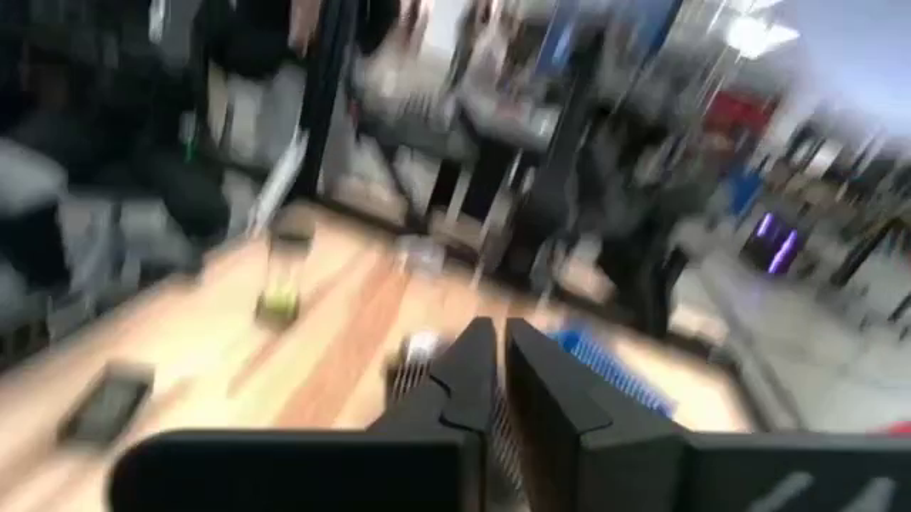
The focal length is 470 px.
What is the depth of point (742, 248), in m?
4.518
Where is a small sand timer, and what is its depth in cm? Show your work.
Pixel: (289, 242)
Opposite edges: (275, 323), (292, 230)
Apparent size = √((292 − 275)² + (323 − 230)²) = 95 px
Actual size ≈ 10.3 cm
Depth = focal length × actual size ÷ apparent size = 470 × 10.3 ÷ 95 = 51.0 cm
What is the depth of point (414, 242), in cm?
71.4
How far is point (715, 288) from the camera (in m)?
3.704
